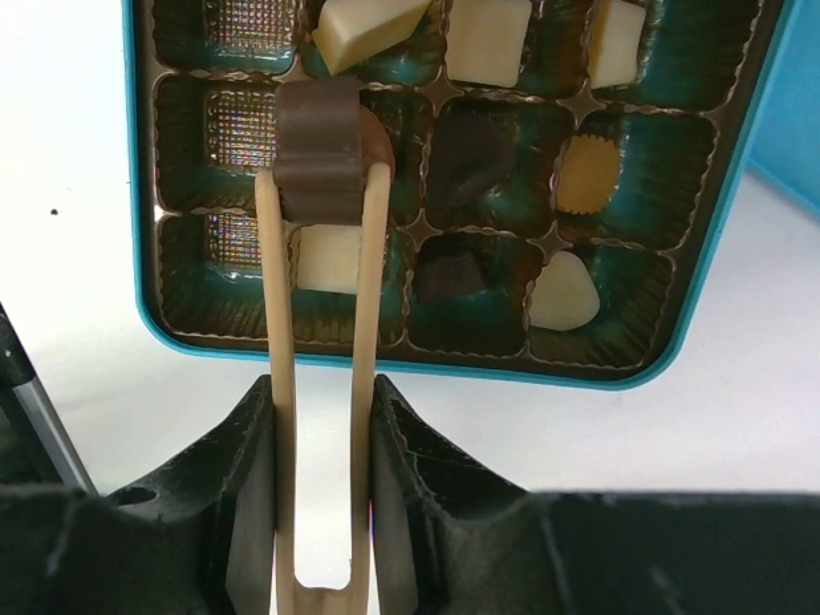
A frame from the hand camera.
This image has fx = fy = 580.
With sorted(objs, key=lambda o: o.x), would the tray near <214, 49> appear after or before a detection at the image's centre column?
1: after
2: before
2: before
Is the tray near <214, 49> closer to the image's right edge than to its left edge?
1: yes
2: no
2: no
